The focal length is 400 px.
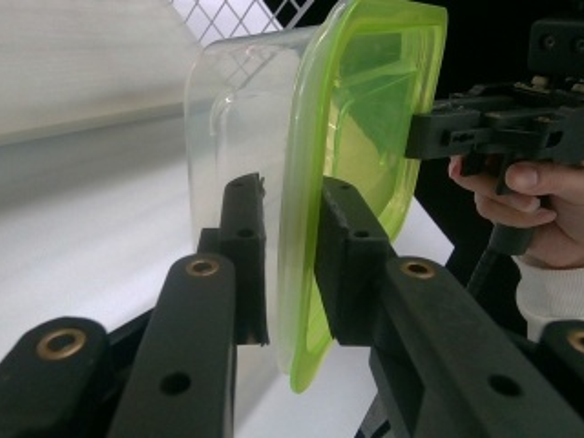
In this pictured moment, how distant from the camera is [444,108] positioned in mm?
227

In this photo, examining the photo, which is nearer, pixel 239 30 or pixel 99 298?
pixel 99 298

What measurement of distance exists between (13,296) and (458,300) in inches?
8.42

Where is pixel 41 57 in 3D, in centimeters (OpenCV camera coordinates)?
(-17.5, -11.3, 26.2)

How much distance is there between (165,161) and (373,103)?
0.608 ft

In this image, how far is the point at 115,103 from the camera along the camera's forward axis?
287mm

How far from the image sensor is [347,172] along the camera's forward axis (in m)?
0.191

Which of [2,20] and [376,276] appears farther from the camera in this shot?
[2,20]

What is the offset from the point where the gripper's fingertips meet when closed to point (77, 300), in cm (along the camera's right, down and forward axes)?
(-11.7, 5.0, 10.6)

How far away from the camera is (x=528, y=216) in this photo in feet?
0.875

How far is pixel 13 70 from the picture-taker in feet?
0.797

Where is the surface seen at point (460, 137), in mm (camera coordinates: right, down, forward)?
(88, -43, 215)

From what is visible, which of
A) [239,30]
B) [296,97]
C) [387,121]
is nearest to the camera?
[296,97]

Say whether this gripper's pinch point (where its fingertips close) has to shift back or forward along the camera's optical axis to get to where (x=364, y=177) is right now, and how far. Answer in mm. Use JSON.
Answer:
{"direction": "forward", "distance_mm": 95}

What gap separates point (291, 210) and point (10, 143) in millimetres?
213

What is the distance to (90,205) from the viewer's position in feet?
0.812

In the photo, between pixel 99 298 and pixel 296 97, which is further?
pixel 99 298

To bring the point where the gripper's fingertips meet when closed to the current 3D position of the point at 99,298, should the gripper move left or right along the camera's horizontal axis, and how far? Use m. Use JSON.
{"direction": "left", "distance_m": 0.108}

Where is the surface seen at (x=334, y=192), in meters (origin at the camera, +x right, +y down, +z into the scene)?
(0.011, -0.007, 0.105)

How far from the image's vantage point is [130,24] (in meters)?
0.343

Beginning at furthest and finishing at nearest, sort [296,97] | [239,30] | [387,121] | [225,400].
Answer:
1. [239,30]
2. [387,121]
3. [296,97]
4. [225,400]

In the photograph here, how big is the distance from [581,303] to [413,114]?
0.643ft

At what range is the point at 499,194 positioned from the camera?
0.826 ft

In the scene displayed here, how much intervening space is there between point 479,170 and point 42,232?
27.1cm

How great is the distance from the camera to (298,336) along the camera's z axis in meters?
0.112

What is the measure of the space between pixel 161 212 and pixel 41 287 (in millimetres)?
97

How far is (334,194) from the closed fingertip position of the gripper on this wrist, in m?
0.015
